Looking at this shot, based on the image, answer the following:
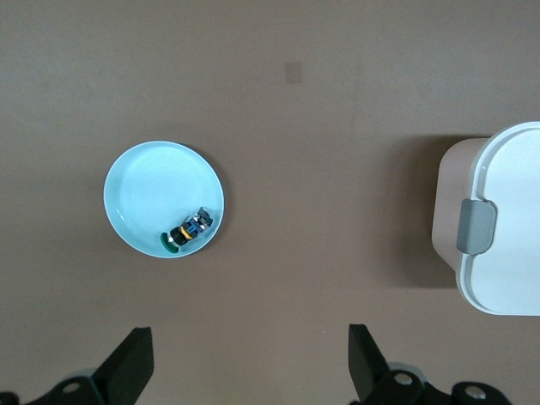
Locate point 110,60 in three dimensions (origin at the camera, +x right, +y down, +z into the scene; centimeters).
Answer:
(-23.2, -20.7, 48.6)

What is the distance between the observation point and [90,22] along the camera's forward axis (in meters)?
0.475

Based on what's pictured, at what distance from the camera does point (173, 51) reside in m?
0.483

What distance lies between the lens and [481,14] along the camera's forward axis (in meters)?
0.467

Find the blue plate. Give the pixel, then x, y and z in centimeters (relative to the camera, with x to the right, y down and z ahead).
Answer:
(138, 190), at (-20.8, -1.8, 52.8)

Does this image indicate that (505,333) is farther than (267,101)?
Yes

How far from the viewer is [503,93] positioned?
19.33 inches

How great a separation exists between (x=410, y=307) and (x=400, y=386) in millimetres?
535

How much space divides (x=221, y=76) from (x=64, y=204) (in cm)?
32.5

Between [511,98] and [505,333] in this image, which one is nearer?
[511,98]

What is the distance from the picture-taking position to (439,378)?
609 mm

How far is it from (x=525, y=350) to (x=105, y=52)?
0.864 m

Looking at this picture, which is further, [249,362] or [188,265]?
[249,362]

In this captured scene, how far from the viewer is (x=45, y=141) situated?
514mm

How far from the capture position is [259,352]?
0.598 metres

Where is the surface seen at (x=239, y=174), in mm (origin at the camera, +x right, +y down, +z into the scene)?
(-47, -44, 523)

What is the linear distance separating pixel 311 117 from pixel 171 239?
285mm

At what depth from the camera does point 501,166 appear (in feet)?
1.195
